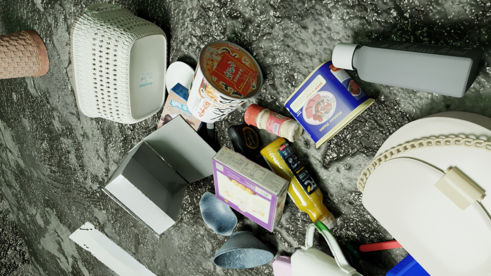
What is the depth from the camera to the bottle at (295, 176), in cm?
65.1
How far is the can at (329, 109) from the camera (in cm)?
56.3
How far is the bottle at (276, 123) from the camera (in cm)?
64.7
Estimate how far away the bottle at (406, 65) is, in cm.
46.5
